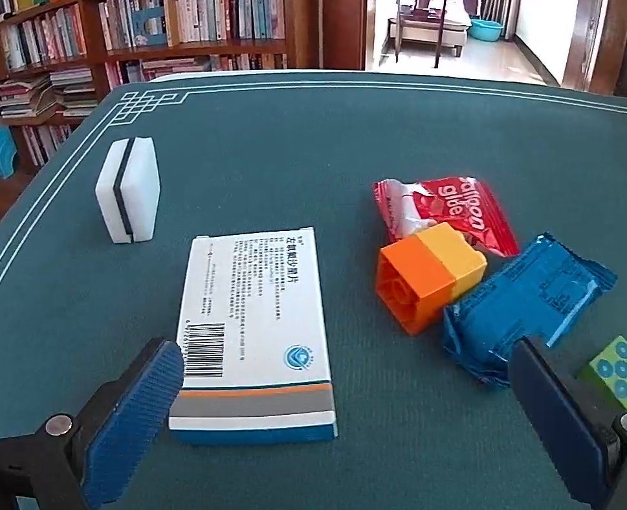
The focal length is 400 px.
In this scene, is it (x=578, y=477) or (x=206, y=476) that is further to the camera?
(x=206, y=476)

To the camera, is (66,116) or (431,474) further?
(66,116)

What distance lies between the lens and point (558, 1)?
2.265m

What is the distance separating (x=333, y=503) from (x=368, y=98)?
0.324 meters

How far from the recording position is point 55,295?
20.3cm

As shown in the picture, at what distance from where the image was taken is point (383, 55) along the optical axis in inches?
106.44

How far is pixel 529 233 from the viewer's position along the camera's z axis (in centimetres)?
21.9

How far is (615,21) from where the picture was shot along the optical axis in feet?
1.154

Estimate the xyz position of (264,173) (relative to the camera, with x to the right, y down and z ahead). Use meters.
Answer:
(-0.034, -0.056, 0.272)

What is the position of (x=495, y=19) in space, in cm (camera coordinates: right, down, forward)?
(187.4, -245.2, 332.7)

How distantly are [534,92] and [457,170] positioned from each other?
201mm

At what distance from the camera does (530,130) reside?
0.303 meters

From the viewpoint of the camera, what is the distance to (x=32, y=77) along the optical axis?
1.334m

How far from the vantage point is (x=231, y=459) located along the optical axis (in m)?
0.143

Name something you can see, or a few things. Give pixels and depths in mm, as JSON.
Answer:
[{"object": "white medicine box", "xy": [255, 325], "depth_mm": 164}, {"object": "red packet", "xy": [450, 209], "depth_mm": 200}, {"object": "blue packet", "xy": [527, 306], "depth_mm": 159}, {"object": "orange-and-yellow brick", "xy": [424, 280], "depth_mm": 163}]

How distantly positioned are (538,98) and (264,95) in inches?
11.24

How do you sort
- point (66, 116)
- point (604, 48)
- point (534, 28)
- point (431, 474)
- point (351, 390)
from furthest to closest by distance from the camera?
point (534, 28) → point (66, 116) → point (604, 48) → point (351, 390) → point (431, 474)
